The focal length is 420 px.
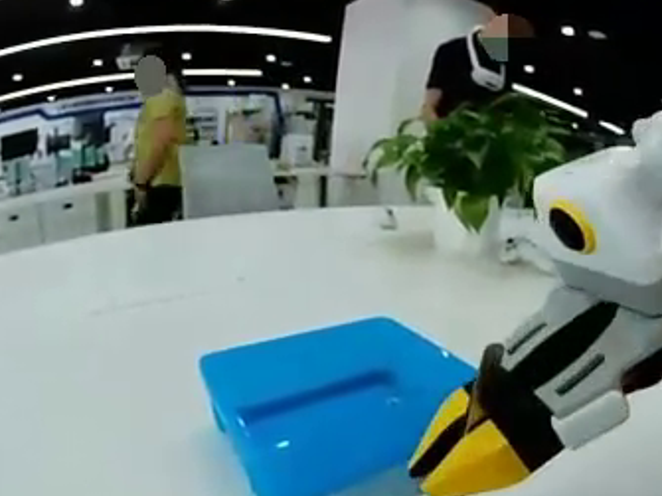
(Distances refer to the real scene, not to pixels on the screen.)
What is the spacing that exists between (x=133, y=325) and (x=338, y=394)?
282mm

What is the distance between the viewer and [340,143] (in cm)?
353.3

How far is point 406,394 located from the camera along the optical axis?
1.066 ft

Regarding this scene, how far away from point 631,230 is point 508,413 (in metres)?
0.092

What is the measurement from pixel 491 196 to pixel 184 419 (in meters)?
0.621

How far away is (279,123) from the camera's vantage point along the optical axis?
5018mm

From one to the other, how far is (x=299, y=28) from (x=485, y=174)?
175.96 inches

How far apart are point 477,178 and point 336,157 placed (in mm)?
2977

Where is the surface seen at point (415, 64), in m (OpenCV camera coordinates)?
(0.564, -1.387, 2.852)

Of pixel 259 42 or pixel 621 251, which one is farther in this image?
pixel 259 42

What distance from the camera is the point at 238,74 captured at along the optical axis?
494.2 cm

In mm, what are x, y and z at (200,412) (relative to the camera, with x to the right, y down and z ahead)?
(-107, 123, 301)

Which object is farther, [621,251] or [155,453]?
[155,453]

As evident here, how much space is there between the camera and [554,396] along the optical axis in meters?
0.143

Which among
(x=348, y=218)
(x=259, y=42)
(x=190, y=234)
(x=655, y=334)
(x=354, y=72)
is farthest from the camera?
(x=259, y=42)

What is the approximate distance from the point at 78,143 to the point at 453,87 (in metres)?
4.542

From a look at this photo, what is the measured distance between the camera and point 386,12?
289.8 cm

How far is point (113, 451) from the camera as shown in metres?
0.247

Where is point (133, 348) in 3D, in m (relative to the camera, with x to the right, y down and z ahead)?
(-0.213, 0.095, 0.400)

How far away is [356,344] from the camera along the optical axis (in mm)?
336

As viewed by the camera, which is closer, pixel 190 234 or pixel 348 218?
pixel 190 234

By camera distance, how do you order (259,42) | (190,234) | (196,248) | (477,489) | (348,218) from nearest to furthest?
(477,489) → (196,248) → (190,234) → (348,218) → (259,42)

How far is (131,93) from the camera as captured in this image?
4480 mm
